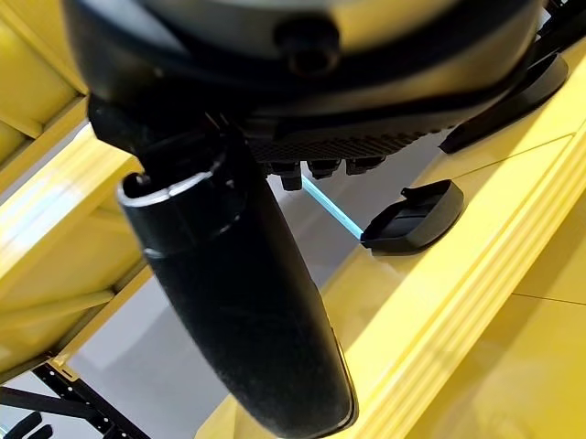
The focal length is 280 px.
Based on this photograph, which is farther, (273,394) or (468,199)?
(468,199)

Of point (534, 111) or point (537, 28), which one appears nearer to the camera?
point (537, 28)

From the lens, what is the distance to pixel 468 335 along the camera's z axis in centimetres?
26.3

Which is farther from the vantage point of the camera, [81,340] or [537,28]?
[81,340]

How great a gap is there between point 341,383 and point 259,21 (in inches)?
3.69

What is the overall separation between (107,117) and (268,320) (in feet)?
0.183

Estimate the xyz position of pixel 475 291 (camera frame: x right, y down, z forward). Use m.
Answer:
(0.178, 0.063, 0.270)

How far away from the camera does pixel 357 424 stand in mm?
255

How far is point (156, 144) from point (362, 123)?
0.143 feet

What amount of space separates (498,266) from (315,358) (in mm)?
279

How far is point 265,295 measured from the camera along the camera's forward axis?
65mm

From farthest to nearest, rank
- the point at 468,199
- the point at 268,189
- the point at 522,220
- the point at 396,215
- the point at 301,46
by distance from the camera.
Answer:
1. the point at 396,215
2. the point at 468,199
3. the point at 522,220
4. the point at 268,189
5. the point at 301,46

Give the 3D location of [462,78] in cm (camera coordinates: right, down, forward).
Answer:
(3.1, -2.7, 5.1)

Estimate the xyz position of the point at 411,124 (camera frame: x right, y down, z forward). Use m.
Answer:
(0.027, -0.023, 0.062)

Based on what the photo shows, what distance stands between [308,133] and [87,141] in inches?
11.04

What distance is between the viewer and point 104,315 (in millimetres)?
648

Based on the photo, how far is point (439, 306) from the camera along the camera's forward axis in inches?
11.01

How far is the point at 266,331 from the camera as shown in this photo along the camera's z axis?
0.224ft

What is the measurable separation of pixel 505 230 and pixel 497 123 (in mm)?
300

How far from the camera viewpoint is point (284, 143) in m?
0.068

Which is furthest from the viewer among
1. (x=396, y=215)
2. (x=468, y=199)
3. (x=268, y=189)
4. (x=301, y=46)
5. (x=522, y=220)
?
(x=396, y=215)

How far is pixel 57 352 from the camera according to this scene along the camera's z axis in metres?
0.628

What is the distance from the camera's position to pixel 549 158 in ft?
1.024
